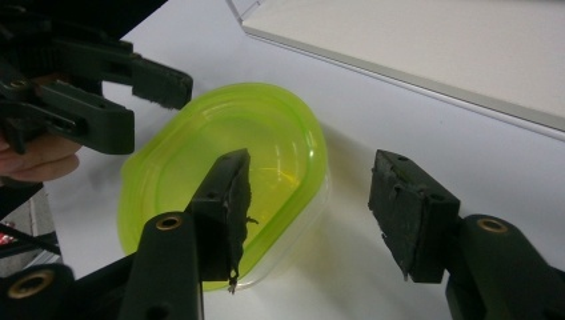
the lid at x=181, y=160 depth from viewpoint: 16 centimeters.
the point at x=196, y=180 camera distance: 15 centimeters.
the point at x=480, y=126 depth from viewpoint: 16 centimeters.
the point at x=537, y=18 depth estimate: 17 centimeters.
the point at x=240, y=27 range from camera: 32 centimeters.
